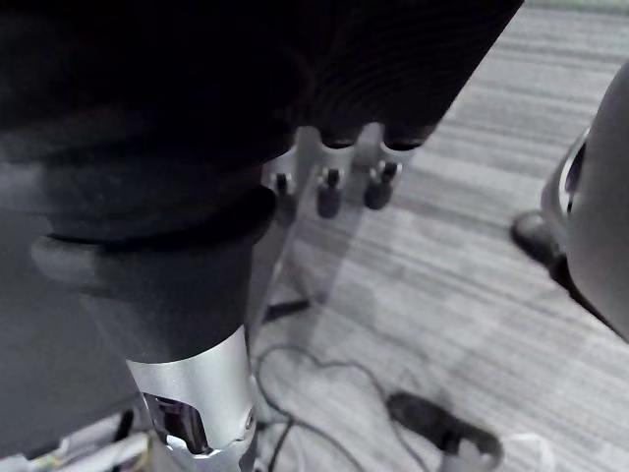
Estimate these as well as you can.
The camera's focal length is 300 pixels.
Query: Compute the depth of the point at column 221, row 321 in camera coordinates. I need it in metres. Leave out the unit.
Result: 0.063
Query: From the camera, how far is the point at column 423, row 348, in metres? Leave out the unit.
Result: 0.542
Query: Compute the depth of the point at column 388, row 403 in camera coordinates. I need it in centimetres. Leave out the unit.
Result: 57.4
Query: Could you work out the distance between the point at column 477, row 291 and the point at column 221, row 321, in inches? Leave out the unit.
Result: 21.1
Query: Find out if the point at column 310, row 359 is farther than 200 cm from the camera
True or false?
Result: false
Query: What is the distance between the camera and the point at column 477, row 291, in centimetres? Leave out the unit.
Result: 49.9
